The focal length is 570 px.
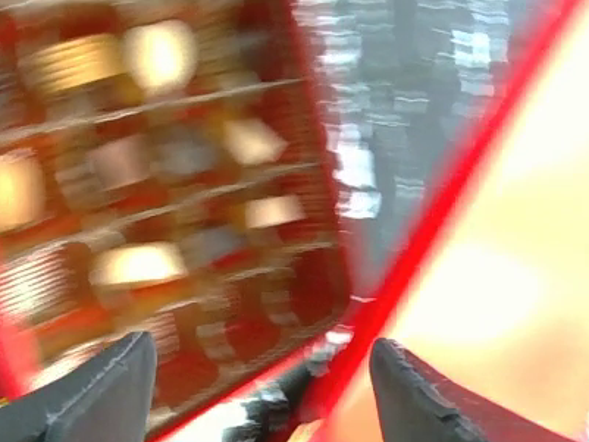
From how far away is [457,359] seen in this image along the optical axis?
0.24 meters

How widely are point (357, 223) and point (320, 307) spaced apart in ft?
0.33

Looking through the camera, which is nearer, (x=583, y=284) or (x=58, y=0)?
(x=58, y=0)

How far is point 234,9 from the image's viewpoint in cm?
27.5

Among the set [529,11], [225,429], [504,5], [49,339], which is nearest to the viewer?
[49,339]

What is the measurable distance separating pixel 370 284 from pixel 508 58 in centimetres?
27.2

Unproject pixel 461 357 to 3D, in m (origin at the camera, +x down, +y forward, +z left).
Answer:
(0.058, 0.242, -0.071)

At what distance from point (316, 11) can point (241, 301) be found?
19.5 cm

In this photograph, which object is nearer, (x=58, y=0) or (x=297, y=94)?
(x=58, y=0)

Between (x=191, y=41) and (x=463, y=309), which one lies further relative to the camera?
(x=191, y=41)

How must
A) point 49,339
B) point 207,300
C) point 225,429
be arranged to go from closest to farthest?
point 49,339 → point 207,300 → point 225,429

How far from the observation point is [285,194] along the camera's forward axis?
319 mm

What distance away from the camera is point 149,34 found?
0.25 metres

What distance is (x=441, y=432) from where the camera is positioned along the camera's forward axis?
0.298ft

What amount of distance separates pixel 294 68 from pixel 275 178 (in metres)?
0.06

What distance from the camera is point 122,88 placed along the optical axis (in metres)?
0.25

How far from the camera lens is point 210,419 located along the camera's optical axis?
1.025ft

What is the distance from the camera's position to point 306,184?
1.049 feet

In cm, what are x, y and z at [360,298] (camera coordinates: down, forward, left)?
(4.4, 31.7, -3.6)

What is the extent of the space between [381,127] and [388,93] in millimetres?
25

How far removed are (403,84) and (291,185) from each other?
6.15 inches

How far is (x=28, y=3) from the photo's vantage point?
0.20 metres

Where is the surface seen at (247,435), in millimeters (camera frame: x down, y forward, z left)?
(128, 331, 28)
